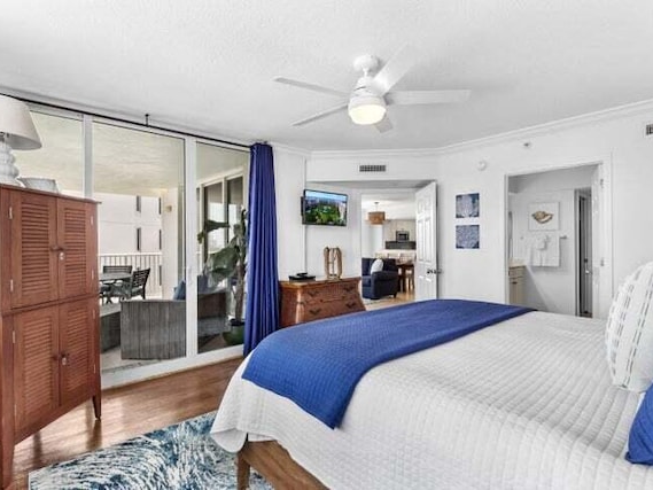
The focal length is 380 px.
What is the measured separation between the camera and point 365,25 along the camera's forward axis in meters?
1.98

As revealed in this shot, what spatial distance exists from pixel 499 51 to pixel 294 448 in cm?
243

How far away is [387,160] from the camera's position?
4.69 meters

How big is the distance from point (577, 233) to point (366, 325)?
15.3 ft

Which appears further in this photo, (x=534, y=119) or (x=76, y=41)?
(x=534, y=119)

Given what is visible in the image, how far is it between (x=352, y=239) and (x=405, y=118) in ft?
6.40

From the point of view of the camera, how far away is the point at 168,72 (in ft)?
8.22

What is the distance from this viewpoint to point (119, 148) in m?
3.42

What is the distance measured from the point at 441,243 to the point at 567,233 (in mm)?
2090

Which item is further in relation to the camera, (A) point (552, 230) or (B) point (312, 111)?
(A) point (552, 230)

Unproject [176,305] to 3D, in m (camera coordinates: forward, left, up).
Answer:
(3.71, 1.51, -0.61)

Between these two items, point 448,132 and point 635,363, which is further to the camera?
point 448,132

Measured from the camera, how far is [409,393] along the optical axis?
1319 mm

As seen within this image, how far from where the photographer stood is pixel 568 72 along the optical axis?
2.60 meters

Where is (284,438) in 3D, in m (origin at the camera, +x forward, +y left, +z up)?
(1.62, 0.19, -0.84)

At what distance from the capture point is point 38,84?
8.64ft

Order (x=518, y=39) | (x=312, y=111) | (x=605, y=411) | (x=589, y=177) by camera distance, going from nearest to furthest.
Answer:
(x=605, y=411) < (x=518, y=39) < (x=312, y=111) < (x=589, y=177)

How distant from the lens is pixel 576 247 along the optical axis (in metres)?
5.37

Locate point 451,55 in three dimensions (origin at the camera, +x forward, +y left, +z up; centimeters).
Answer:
(232, -76, 116)

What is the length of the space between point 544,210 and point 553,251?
2.04ft

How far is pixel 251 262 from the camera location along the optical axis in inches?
155

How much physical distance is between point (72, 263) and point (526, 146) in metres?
4.19

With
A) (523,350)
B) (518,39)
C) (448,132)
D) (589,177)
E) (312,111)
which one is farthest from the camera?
(589,177)
